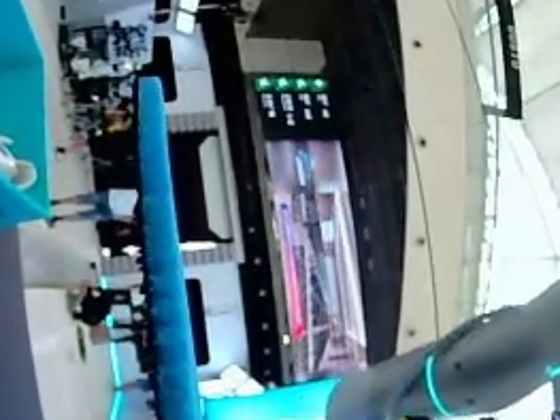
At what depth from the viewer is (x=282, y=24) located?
7.57m

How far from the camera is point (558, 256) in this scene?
503.2 centimetres

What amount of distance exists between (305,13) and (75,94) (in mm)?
4099

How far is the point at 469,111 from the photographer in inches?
224.89

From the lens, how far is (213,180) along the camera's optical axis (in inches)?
295.11

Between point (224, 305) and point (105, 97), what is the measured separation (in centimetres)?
393.0

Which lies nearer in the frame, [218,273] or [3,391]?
[3,391]

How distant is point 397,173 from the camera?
622.2 cm

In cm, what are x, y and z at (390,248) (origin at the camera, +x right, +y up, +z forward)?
(158.8, -49.2, 633.6)

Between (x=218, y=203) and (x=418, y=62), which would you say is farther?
(x=218, y=203)

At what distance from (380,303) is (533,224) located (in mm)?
2540

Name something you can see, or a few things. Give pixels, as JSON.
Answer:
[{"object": "insole", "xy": [173, 293]}]

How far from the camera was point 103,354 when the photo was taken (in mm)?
5936

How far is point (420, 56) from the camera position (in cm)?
578.2

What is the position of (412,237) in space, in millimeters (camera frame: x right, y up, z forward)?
(1742, -298, 5791)

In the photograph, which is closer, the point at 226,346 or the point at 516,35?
the point at 516,35

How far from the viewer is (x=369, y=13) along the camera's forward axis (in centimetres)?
640.6

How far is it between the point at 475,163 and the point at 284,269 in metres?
3.30
